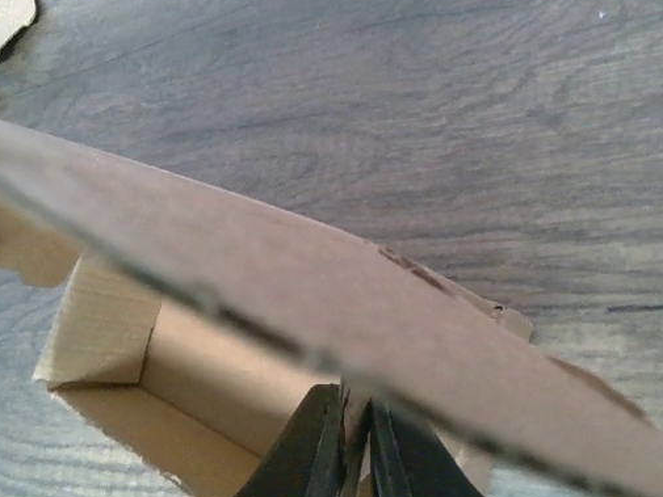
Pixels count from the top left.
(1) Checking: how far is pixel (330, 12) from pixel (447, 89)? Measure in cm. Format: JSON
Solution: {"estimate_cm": 8.4}
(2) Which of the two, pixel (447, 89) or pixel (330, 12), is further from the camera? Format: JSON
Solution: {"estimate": "pixel (330, 12)"}
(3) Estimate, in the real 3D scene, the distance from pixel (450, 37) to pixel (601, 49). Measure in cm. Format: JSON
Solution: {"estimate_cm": 6.4}
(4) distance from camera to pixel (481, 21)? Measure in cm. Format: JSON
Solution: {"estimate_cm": 22.2}
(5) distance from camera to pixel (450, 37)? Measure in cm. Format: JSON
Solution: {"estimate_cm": 22.7}
